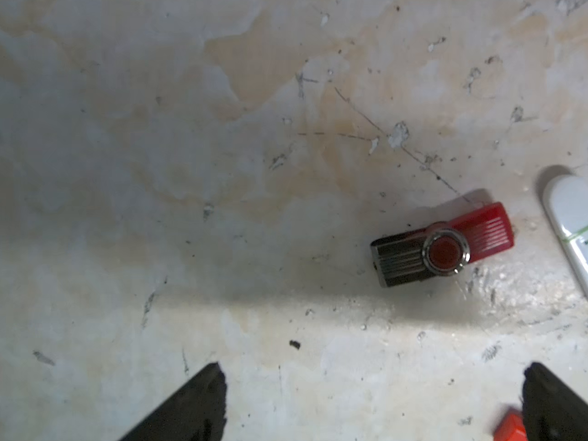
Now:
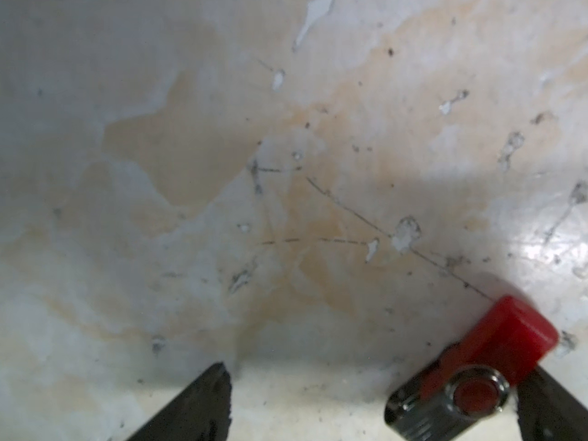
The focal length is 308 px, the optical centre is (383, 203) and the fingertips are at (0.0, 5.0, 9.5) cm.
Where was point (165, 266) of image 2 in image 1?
[226, 146]
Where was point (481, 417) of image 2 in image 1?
[443, 271]
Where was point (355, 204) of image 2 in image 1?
[365, 110]
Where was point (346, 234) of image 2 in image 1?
[357, 131]
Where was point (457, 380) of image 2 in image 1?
[431, 238]
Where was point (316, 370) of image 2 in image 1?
[323, 242]
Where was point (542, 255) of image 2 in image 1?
[492, 159]
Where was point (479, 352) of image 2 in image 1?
[454, 227]
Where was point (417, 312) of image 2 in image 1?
[402, 197]
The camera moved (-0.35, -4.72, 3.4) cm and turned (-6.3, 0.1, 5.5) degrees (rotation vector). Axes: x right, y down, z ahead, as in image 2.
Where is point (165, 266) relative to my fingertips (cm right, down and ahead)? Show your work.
In image 1: (226, 146)
Lens distortion: small
Corrected for the turn = (226, 146) rotated by (6.3, -0.1, -5.5) degrees = (215, 126)
Disparity in y = 126 - 266 = -140 px
Pixels from centre = 126 - 203 = -77 px
Depth = (focal length * move down - pixels from centre * move ahead) / disparity = (308 * (-4.72) - (-77) * 3.4) / (-140) = (-1453.76 - (-261.8)) / (-140) = -1191.96 / (-140) = 8.5 cm
Right of the camera = (x - centre x) * depth / focal length = (165 - 383) * 8.5 / 308 = -6.0 cm
Down from the camera = (y - centre y) * depth / focal length = (266 - 203) * 8.5 / 308 = 1.7 cm
Offset = (right, down, depth) - fingertips = (-6.0, 1.7, 8.5) - (0.0, 5.0, 9.5) = (-6.0, -3.3, -1.0) cm
Between the fingers? no
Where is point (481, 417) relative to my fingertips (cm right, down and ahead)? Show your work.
In image 1: (443, 271)
Lens distortion: small
Corrected for the turn = (443, 271) rotated by (6.3, -0.1, -5.5) degrees = (446, 230)
Disparity in y = 230 - 417 = -187 px
Pixels from centre = 230 - 203 = 27 px
Depth = (focal length * move down - pixels from centre * move ahead) / disparity = (308 * (-4.72) - 27 * 3.4) / (-187) = (-1453.76 - 91.8) / (-187) = -1545.56 / (-187) = 8.3 cm
Right of the camera: about 2.6 cm
Down from the camera: about 5.4 cm
Offset = (right, down, depth) - fingertips = (2.6, 5.4, 8.3) - (0.0, 5.0, 9.5) = (2.6, 0.4, -1.2) cm
Between the fingers? maybe
